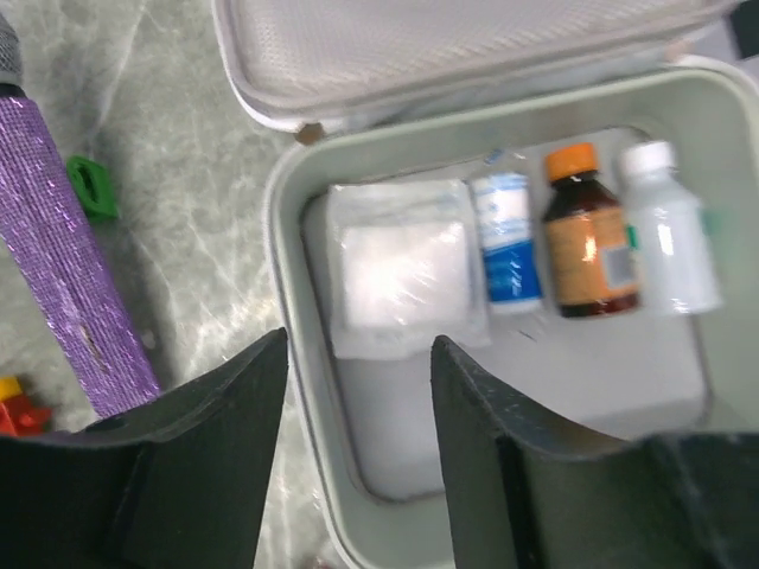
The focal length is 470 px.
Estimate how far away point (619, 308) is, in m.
0.254
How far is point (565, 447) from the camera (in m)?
0.064
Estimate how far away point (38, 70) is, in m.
0.295
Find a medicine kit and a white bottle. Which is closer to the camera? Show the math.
Medicine kit: at (388, 89), depth ~ 20.3 cm
White bottle: at (665, 218), depth ~ 25.6 cm
Depths: 20.3 < 25.6
Answer: medicine kit
